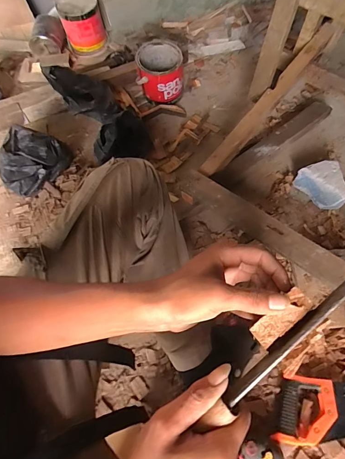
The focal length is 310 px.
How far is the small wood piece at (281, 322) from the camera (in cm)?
27.6
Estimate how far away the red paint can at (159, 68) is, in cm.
107.5
